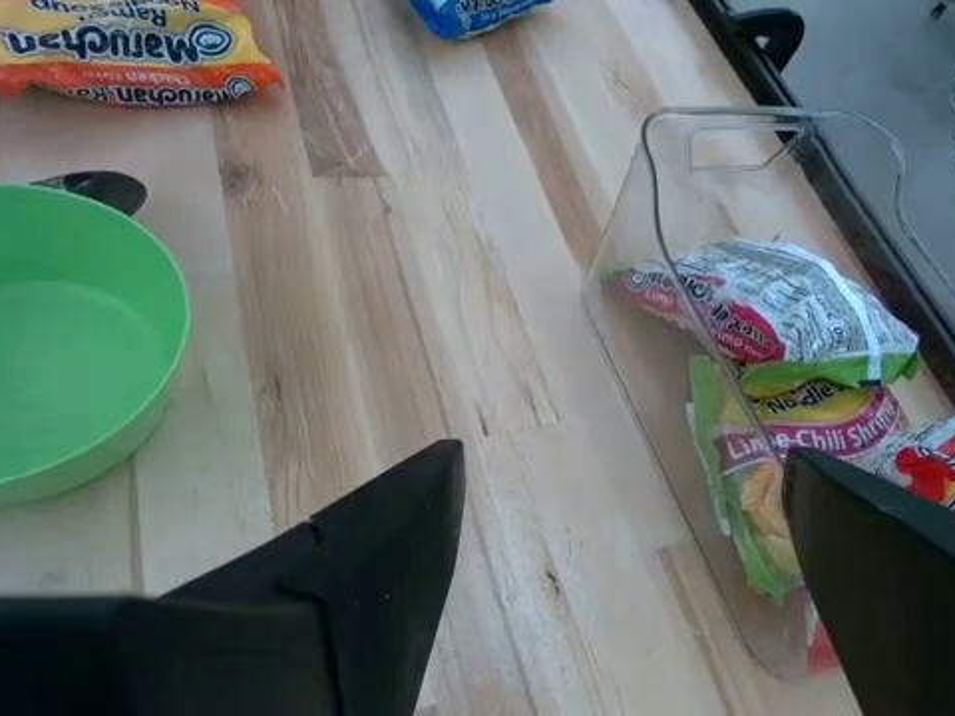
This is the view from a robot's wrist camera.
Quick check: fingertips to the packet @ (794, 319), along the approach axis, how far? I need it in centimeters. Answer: 18.1
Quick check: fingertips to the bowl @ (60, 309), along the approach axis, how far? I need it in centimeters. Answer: 15.5
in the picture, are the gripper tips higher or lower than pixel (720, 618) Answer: higher
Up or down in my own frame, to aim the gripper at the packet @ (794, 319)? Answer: down
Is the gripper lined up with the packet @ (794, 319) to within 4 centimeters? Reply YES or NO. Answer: NO
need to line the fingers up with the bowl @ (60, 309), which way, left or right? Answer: left
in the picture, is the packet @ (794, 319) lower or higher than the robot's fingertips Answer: higher
